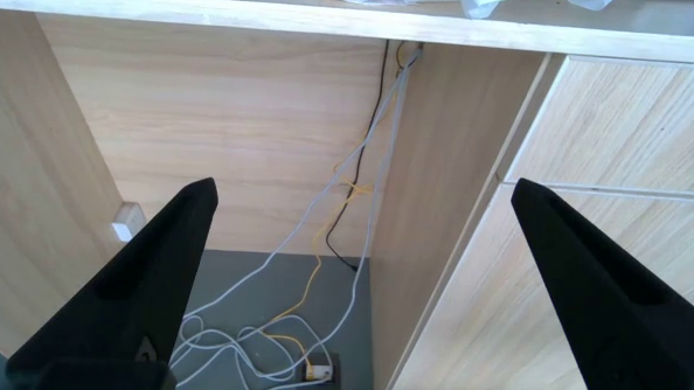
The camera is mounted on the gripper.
(1) If I'm looking through this camera, how far away is the spot at (252, 343)?
Solution: approx. 105 cm
(2) So how far away from us is the spot at (560, 118) in this picture?
Solution: approx. 30 cm
(3) Does the spot at (486, 120) sit beyond the 70 cm mark from the camera?
Solution: no
(4) Depth to the spot at (327, 387), please.
Solution: approx. 99 cm
(5) Measure the straight-line distance from the spot at (331, 12) to the spot at (560, 118).
Solution: approx. 19 cm
